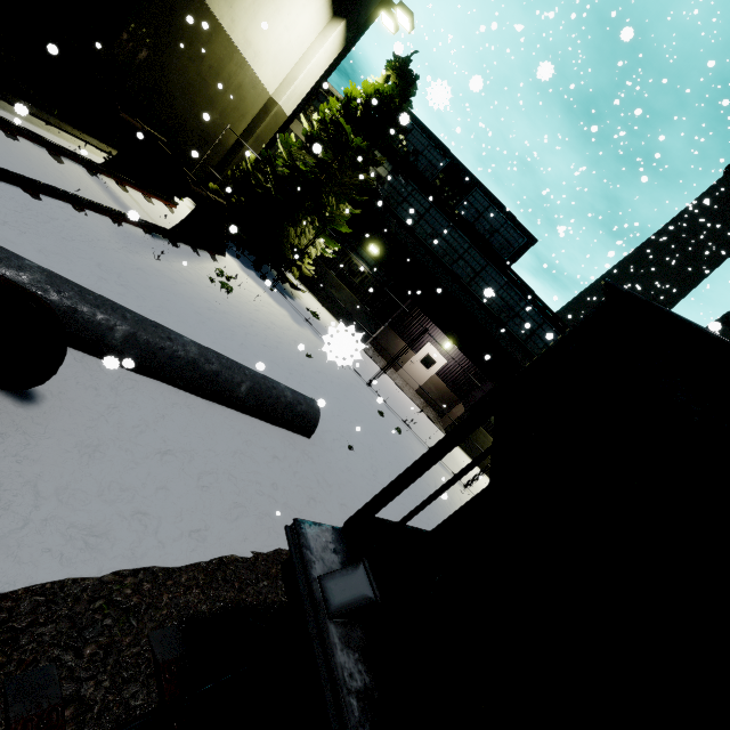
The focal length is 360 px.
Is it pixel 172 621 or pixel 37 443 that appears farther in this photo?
pixel 37 443

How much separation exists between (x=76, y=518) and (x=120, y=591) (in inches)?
29.8

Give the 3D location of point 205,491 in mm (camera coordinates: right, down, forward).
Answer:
(-1969, 1559, 4516)

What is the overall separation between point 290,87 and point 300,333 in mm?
10148

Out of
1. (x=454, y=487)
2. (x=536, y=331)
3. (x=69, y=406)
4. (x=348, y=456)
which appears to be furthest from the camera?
(x=536, y=331)

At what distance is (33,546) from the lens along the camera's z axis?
286 cm

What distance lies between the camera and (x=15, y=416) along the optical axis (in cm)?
346

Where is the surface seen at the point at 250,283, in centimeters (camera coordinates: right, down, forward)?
(-387, -276, 1234)

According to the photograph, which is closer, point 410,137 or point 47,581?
point 47,581

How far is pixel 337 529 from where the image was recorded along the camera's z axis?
3.14 metres

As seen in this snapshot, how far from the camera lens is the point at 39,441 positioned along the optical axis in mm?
3461

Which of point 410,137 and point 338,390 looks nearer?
point 338,390

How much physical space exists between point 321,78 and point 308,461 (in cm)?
1370

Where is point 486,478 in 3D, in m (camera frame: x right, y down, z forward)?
(6.09, 5.69, 18.30)

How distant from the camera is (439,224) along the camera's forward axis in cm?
1767

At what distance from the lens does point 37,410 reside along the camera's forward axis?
3.67 m

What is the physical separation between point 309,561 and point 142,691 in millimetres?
1525

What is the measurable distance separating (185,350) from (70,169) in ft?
19.9

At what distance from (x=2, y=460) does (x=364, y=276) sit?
16.6m

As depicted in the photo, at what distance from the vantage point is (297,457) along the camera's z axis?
6.64 m

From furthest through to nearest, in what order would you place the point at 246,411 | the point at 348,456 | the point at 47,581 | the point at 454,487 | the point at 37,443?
the point at 454,487 → the point at 348,456 → the point at 246,411 → the point at 37,443 → the point at 47,581

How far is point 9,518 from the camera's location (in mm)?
2881

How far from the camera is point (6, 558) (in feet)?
8.81
